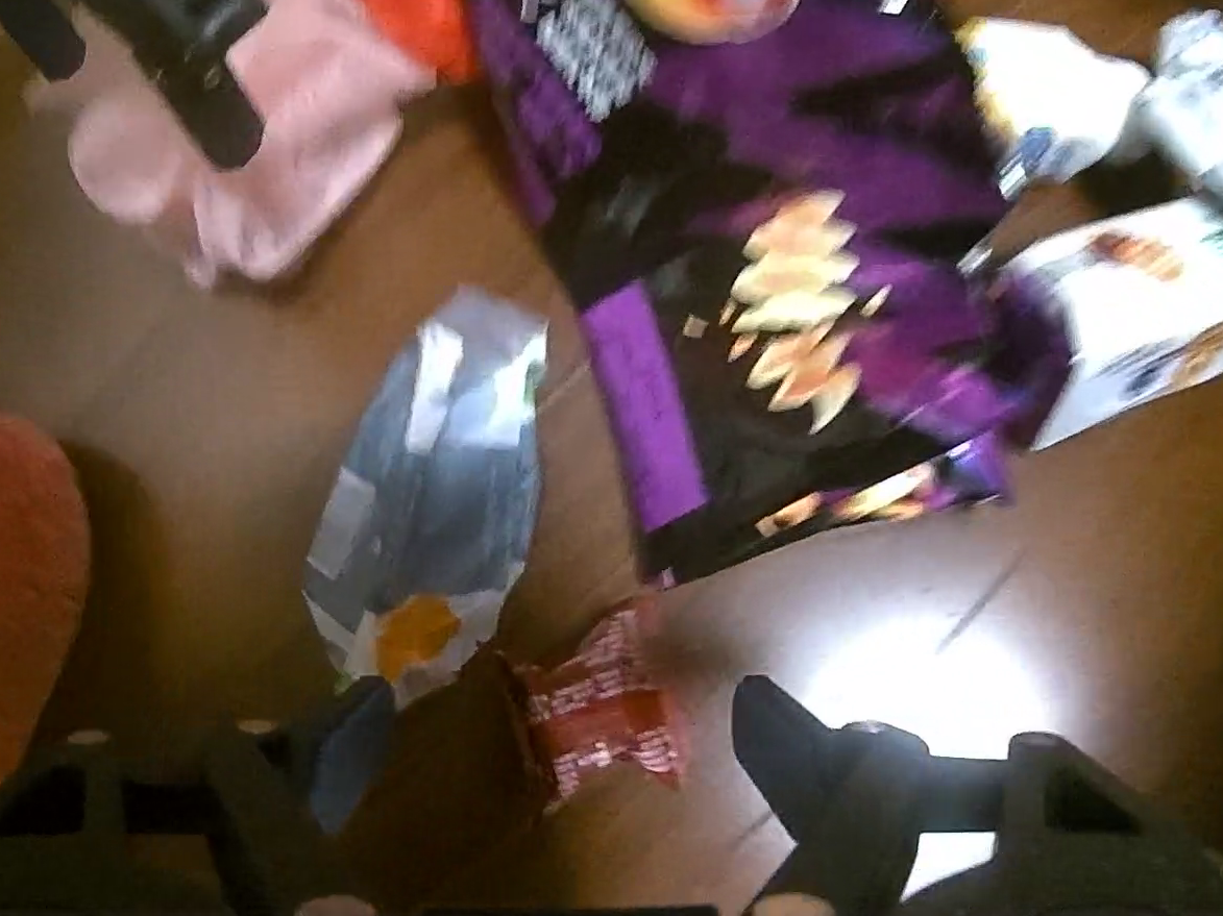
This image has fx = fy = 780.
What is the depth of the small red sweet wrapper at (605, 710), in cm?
25.1
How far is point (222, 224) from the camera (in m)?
0.27
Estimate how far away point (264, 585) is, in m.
0.27
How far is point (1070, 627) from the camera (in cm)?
23.2
